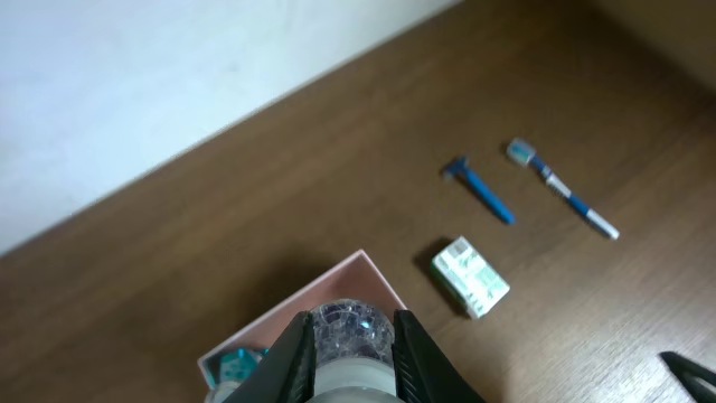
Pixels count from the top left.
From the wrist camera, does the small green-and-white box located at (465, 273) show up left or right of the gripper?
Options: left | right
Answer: right
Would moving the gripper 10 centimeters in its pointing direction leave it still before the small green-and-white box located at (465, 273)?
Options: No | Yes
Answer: Yes
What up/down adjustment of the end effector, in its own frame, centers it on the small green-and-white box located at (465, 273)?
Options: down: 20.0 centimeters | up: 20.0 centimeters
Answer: down: 20.0 centimeters
